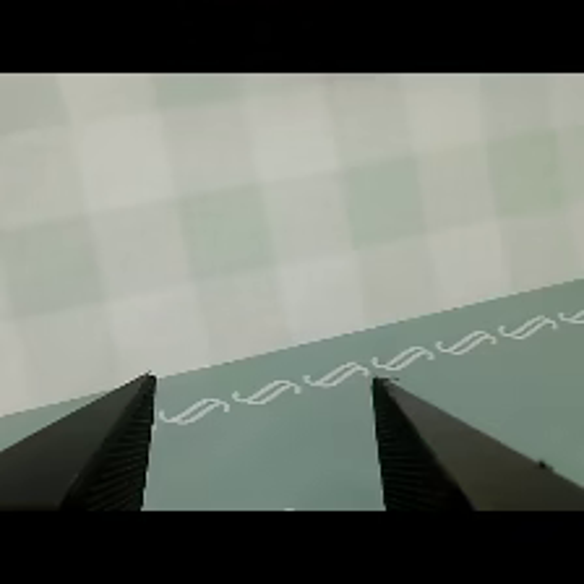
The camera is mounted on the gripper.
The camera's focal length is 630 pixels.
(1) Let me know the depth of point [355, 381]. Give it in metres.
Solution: 0.305 m
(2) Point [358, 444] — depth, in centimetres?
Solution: 30.6 cm
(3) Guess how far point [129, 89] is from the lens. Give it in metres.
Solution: 0.275 m
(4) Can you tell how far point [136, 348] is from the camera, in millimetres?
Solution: 283 mm
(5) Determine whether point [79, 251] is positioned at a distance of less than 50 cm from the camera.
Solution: Yes
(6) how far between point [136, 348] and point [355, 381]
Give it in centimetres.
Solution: 10.6 cm
